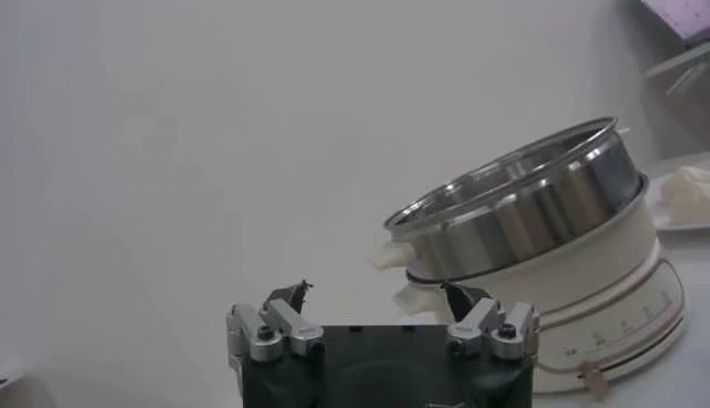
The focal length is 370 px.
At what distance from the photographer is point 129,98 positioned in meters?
0.63

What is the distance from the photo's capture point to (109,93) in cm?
62.3

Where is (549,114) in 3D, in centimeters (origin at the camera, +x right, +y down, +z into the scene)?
(47.0, -22.1, 88.3)

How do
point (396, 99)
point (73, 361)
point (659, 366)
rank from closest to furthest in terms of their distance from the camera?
point (659, 366)
point (73, 361)
point (396, 99)

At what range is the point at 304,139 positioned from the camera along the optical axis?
71.7cm

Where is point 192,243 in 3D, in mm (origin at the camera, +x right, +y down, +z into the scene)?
(-297, 68, 656)

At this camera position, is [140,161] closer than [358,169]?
Yes

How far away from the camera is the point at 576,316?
33.0cm

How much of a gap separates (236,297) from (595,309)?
0.56 m

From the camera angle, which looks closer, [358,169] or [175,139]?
[175,139]

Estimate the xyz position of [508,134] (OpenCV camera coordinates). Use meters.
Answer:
(0.352, -0.164, 0.844)

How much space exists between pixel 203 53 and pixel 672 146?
1.20 m

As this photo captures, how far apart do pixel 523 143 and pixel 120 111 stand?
83.3cm

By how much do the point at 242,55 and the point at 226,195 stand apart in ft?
0.88

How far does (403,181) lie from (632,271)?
474 millimetres

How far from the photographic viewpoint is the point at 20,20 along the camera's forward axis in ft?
1.93

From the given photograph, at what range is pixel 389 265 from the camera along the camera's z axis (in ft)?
1.40

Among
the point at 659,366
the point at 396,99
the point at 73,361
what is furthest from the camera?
the point at 396,99

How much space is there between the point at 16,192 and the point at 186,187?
256mm

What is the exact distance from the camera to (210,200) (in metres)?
0.67

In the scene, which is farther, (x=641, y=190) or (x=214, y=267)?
(x=214, y=267)

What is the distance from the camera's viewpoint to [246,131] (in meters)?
0.69

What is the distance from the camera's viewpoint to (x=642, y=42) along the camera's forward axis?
1.00 metres
